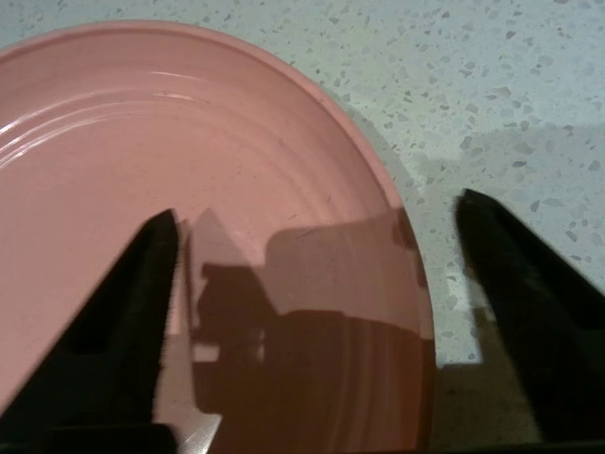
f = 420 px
What depth does the camera see the spot at pixel 565,19 at, in centimetres?
13.1

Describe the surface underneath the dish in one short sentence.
It is a pale, speckled countertop with small grey flecks.

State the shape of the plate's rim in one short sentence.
The plate's rim is curved and looks round.

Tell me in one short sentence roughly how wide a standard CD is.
A standard CD is about 12 centimetres wide.

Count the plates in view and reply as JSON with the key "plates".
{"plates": 1}

